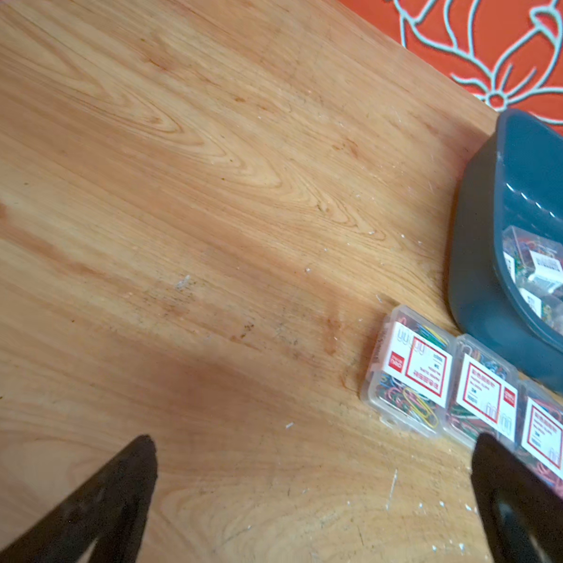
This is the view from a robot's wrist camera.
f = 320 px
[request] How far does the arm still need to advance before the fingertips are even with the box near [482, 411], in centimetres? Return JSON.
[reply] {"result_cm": 8.3}
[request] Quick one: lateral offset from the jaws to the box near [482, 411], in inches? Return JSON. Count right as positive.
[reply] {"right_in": 4.3}
